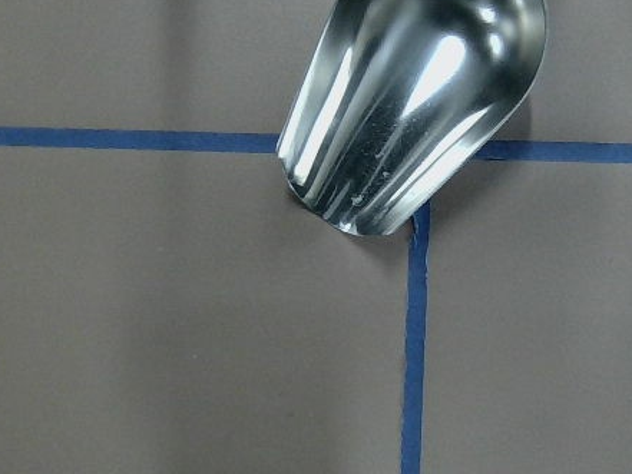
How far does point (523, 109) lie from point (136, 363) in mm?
237

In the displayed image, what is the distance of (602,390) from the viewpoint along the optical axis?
12.44 inches

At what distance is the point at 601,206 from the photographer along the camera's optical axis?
322 mm

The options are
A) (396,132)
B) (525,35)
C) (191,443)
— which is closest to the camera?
(525,35)

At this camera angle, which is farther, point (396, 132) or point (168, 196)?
point (168, 196)

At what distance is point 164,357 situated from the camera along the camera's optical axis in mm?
347

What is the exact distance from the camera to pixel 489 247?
32.8 centimetres

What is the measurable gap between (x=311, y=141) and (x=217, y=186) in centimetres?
5.8

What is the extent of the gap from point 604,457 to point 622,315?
2.80 inches

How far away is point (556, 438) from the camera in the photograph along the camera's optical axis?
318 mm

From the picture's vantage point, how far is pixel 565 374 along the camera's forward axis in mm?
319

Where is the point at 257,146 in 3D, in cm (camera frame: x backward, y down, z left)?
(-34.8, -4.6, 3.0)

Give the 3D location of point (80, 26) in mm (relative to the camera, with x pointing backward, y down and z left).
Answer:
(-365, -110, 123)

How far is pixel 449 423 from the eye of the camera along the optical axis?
1.068 feet

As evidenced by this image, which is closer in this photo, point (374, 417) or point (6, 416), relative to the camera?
point (374, 417)

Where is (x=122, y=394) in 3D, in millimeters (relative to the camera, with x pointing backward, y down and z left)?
(-349, 82, 99)

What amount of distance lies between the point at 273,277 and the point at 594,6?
0.698 ft

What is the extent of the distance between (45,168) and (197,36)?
0.105 m

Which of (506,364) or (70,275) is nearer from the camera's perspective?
(506,364)

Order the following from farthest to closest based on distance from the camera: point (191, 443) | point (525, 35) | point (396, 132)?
point (191, 443)
point (396, 132)
point (525, 35)

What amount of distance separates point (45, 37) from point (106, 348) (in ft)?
0.547

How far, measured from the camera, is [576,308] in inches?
12.61

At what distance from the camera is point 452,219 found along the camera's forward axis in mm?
332
